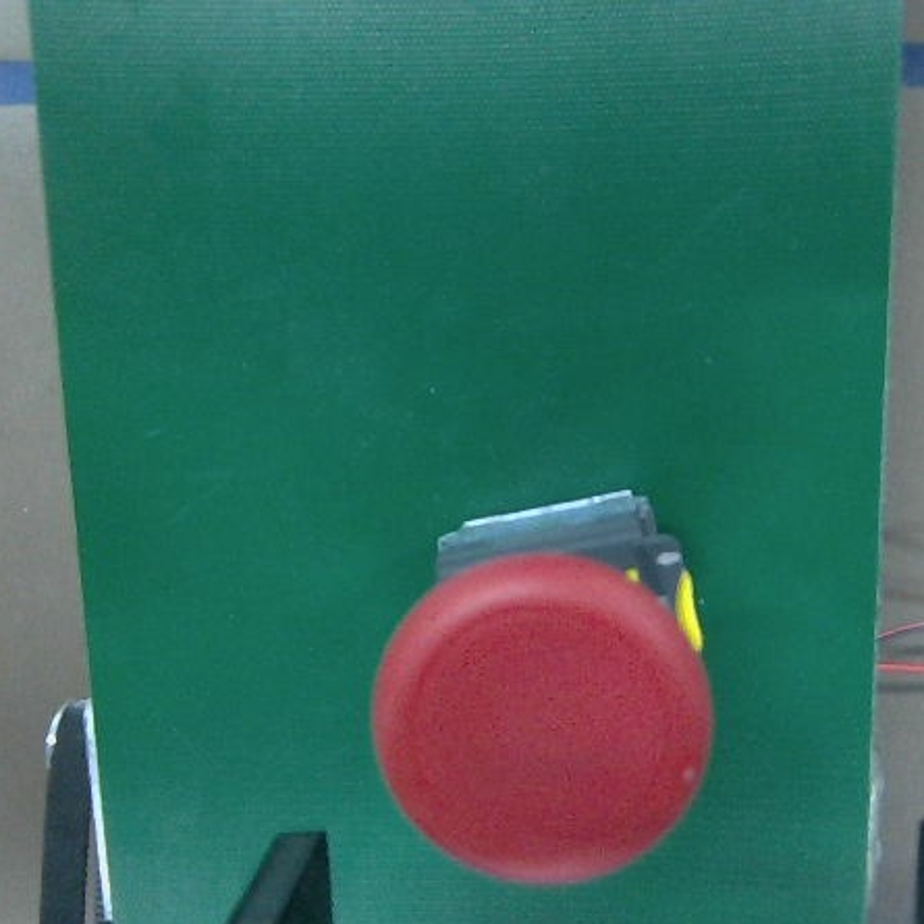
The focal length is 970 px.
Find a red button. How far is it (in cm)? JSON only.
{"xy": [545, 711], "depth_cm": 13.9}
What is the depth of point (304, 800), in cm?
18.6
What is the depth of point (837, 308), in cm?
16.7
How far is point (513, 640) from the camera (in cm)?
13.8
